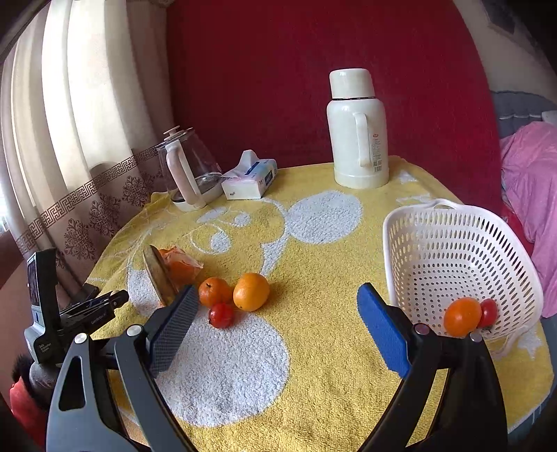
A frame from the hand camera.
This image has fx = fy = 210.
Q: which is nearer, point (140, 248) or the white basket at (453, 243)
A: white basket at (453, 243)
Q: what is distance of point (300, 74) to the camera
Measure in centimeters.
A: 78.2
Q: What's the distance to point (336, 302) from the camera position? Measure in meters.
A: 0.215
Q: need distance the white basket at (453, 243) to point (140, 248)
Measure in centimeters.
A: 54.0
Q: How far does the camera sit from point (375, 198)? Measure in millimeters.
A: 358
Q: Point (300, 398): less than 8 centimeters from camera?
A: nope
